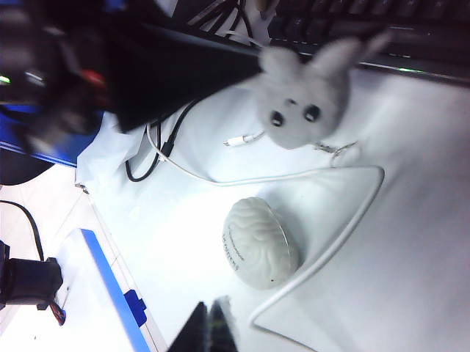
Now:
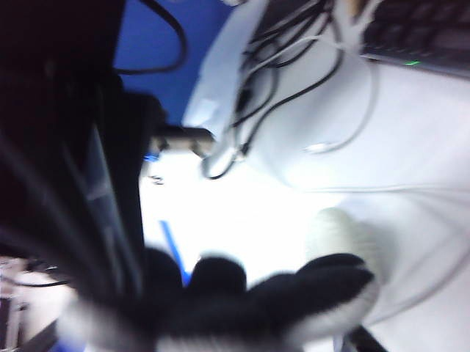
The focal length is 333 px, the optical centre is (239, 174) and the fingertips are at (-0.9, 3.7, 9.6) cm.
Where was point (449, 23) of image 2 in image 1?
[342, 14]
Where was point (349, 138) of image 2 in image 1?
[265, 130]
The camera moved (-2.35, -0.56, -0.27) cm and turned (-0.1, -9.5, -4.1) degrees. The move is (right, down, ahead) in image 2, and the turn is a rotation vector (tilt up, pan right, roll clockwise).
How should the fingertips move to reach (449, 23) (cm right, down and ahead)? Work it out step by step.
Match in image 1: (342, 14)
Lens distortion: small
With the camera's turn undone = (342, 14) rotated by (0.1, 9.5, 4.1) degrees = (419, 12)
Disparity in x = 419 − 449 = -30 px
Pixels from centre = 419 − 239 = 180 px
Depth = (focal length × move right − pixels from centre × move ahead) ÷ disparity = (333 × (-2.35) − 180 × (-0.27)) ÷ (-30) = (-782.55 − (-48.6)) ÷ (-30) = -733.95 ÷ (-30) = 24.5 cm
Right of the camera = (x − centre x) × depth ÷ focal length = (449 − 239) × 24.5 ÷ 333 = 15.5 cm
Down from the camera = (y − centre y) × depth ÷ focal length = (23 − 174) × 24.5 ÷ 333 = -11.1 cm
Offset = (right, down, depth) − fingertips = (15.5, -11.1, 24.5) − (-0.9, 3.7, 9.6) = (16.4, -14.8, 14.9) cm
If I closed now, would that point be between the fingertips? no
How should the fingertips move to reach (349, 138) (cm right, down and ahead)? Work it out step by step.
Match in image 1: (265, 130)
Lens distortion: small
With the camera's turn undone = (265, 130) rotated by (0.1, 9.5, 4.1) degrees = (325, 132)
Disparity in x = 325 − 349 = -24 px
Pixels from centre = 325 − 239 = 86 px
Depth = (focal length × move right − pixels from centre × move ahead) ÷ disparity = (333 × (-2.35) − 86 × (-0.27)) ÷ (-24) = (-782.55 − (-23.22)) ÷ (-24) = -759.33 ÷ (-24) = 31.6 cm
Right of the camera = (x − centre x) × depth ÷ focal length = (349 − 239) × 31.6 ÷ 333 = 10.4 cm
Down from the camera = (y − centre y) × depth ÷ focal length = (138 − 174) × 31.6 ÷ 333 = -3.4 cm
Offset = (right, down, depth) − fingertips = (10.4, -3.4, 31.6) − (-0.9, 3.7, 9.6) = (11.3, -7.1, 22.0) cm
If I closed now, would that point be between the fingertips? no
